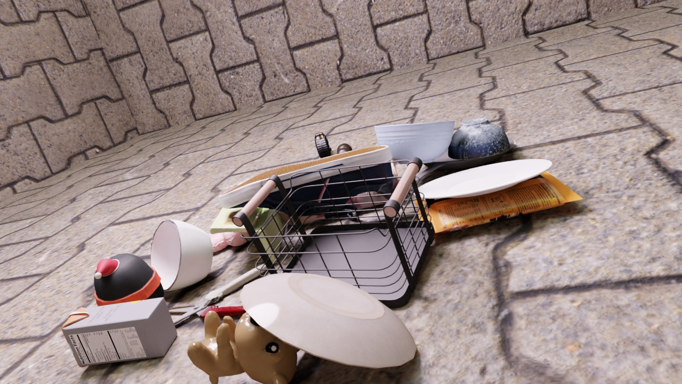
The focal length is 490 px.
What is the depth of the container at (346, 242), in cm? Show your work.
Edges: (235, 224), (432, 224)
Physical span ≈ 26.6 cm
Span in pixels = 432 − 235 = 197 px
Distance from the camera = focal length × physical span / span in pixels = 490 × 26.6 / 197 = 66.2 cm
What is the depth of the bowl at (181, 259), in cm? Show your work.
Edges: (174, 219), (174, 291)
Physical span ≈ 11.8 cm
Span in pixels = 291 − 219 = 72 px
Distance from the camera = focal length × physical span / span in pixels = 490 × 11.8 / 72 = 80.3 cm
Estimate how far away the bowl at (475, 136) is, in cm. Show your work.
Edges: (447, 152), (509, 143)
Physical span ≈ 11.8 cm
Span in pixels = √((509 − 447)² + (152 − 143)²) = 63 px
Distance from the camera = focal length × physical span / span in pixels = 490 × 11.8 / 63 = 91.8 cm
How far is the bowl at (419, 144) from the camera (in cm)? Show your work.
Edges: (376, 138), (453, 133)
Physical span ≈ 14.4 cm
Span in pixels = √((453 − 376)² + (138 − 133)²) = 77 px
Distance from the camera = focal length × physical span / span in pixels = 490 × 14.4 / 77 = 91.6 cm
